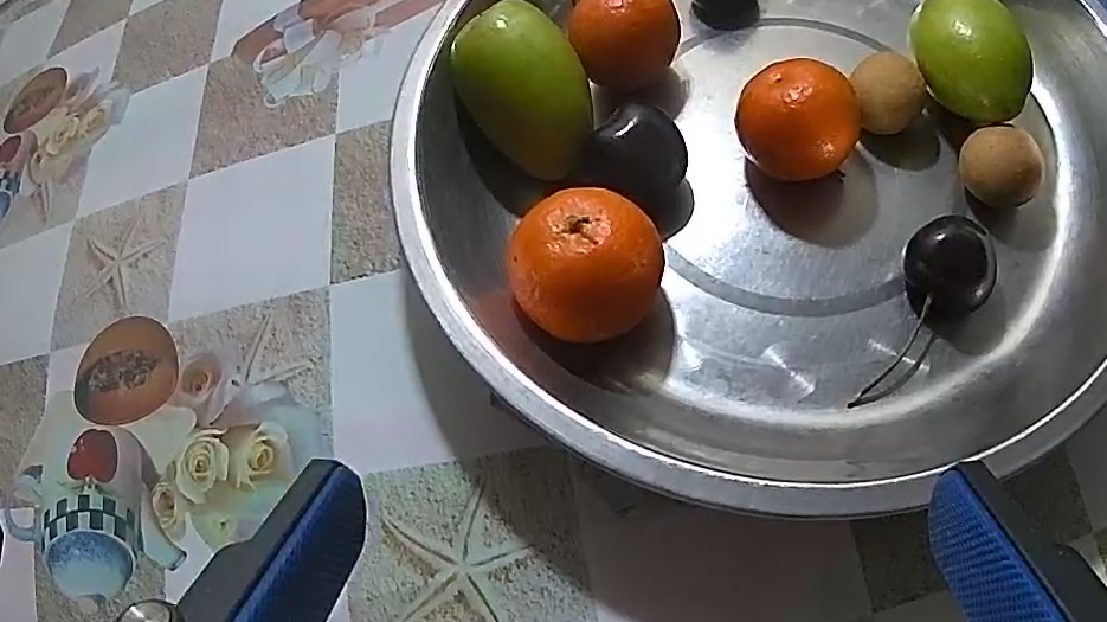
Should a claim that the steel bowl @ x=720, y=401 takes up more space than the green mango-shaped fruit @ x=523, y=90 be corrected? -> no
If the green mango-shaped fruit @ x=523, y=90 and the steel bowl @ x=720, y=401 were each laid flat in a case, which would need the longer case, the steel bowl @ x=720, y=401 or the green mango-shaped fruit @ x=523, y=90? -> the steel bowl
